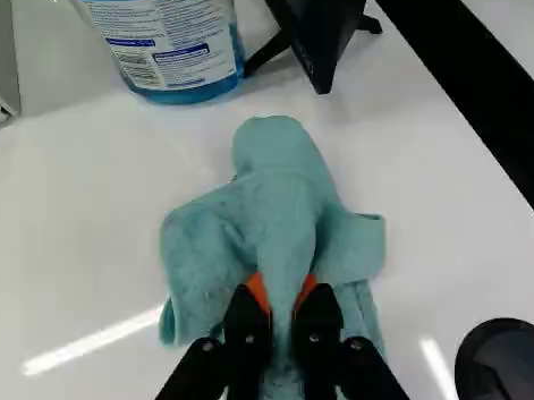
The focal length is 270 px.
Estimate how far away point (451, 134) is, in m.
0.25
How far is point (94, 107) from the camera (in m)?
0.26
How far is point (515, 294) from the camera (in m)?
0.21
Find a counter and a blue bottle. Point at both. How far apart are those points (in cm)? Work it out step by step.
Counter: pixel (58, 221), depth ≈ 22.8 cm
Blue bottle: pixel (176, 52), depth ≈ 20.6 cm
Difference across the image ≈ 16.9 cm
Depth difference = 22.8 - 20.6 = 2.2 cm
Straight-line distance = √(difference across the image² + depth difference²) = √(16.9² + 2.2²) = 17.0 cm
